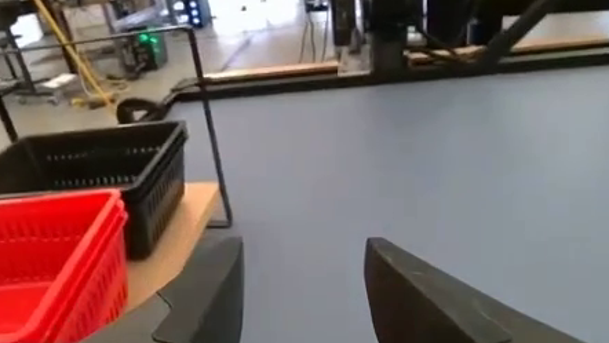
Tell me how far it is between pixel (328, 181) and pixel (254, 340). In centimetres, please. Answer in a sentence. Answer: Measured in 3D, the distance from pixel (328, 181) to pixel (254, 340) is 21.5 cm.
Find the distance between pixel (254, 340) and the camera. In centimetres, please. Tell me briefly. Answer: Pixel (254, 340) lies at roughly 28.9 cm from the camera.
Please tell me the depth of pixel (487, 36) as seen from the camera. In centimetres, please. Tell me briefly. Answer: The photo places pixel (487, 36) at a depth of 100.8 cm.
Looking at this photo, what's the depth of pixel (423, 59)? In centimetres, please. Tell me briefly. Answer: Measured from the camera, pixel (423, 59) is 73.3 cm away.
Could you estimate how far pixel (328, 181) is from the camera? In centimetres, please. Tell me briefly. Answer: The z-distance from the camera to pixel (328, 181) is 46.9 cm.
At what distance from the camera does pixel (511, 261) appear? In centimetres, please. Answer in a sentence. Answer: The estimated depth of pixel (511, 261) from the camera is 33.4 cm.
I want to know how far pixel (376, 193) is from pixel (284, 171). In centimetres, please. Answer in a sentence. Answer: Taking depth into account, pixel (376, 193) and pixel (284, 171) are 11.3 cm apart.
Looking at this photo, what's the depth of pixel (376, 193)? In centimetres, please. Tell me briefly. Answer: The z-distance from the camera to pixel (376, 193) is 43.7 cm.
